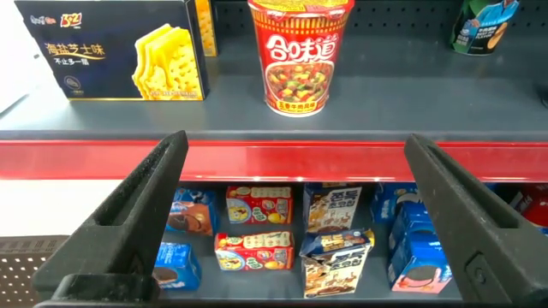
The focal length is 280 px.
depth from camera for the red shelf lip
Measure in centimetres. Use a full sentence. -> Along the camera's viewing axis, the red shelf lip is 27.1 centimetres out.
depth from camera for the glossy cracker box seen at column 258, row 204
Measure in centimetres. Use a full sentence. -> Along the camera's viewing axis, the glossy cracker box seen at column 258, row 204 is 63.4 centimetres out.
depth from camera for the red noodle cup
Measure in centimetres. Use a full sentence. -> Along the camera's viewing axis, the red noodle cup is 22.6 centimetres out.
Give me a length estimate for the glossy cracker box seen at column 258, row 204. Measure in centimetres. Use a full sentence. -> The overall length of the glossy cracker box seen at column 258, row 204 works out to 14.8 centimetres.
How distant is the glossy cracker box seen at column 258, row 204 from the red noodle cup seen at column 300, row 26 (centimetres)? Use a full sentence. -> The distance separating the red noodle cup seen at column 300, row 26 and the glossy cracker box seen at column 258, row 204 is roughly 46.4 centimetres.
